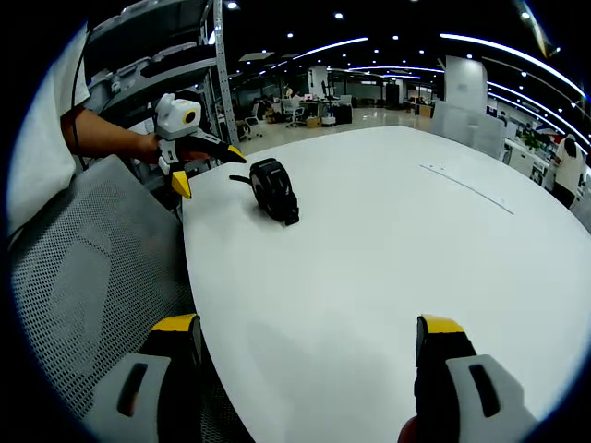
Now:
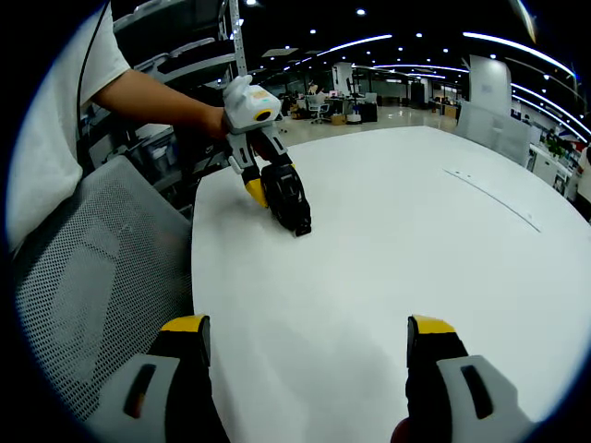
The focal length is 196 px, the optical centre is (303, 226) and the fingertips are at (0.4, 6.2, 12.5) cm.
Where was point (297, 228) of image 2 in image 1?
[286, 220]
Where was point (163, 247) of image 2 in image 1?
[156, 246]
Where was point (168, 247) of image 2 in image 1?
[160, 246]
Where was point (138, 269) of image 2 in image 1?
[133, 267]
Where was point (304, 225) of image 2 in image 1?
[292, 216]
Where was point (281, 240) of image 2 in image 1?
[270, 231]
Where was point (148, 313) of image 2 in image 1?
[144, 308]
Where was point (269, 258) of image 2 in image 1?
[260, 248]
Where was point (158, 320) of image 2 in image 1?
[154, 315]
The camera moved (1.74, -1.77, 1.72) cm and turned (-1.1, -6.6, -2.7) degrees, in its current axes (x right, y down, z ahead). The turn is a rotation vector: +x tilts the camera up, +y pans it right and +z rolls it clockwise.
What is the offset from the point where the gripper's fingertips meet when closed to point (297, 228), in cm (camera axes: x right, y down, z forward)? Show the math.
Match in image 1: (286, 220)
Lens distortion: small
With the camera's turn undone = (286, 220) rotated by (1.1, 6.6, 2.7) degrees = (309, 216)
Parallax in x = 309 - 297 = 12 px
Pixels from centre = 309 - 303 = 6 px
Depth = (focal length × move right - pixels from centre × move ahead) / parallax = (196 × 1.74 - 6 × 1.72) / 12 = (341.04 - 10.32) / 12 = 330.72 / 12 = 27.6 cm
Right of the camera = (x - centre x) × depth / focal length = (297 - 303) × 27.6 / 196 = -0.8 cm
Down from the camera = (y - centre y) × depth / focal length = (228 - 226) × 27.6 / 196 = 0.3 cm
From the fingertips = (right, down, depth) - fingertips = (-0.8, 0.3, 27.6) - (0.4, 6.2, 12.5) = (-1.2, -5.9, 15.1) cm
Is that point where the fingertips would close? no
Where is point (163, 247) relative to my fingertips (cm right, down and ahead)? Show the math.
Match in image 1: (156, 246)
Lens distortion: too large to triangulate
Estimated depth ≈ 24.3 cm
Right of the camera ≈ -21.3 cm
Down from the camera ≈ 3.3 cm
From the fingertips = (right, down, depth) - fingertips = (-21.3, 3.3, 24.3) - (0.4, 6.2, 12.5) = (-21.7, -2.9, 11.8) cm
Is that point where the fingertips would close? no
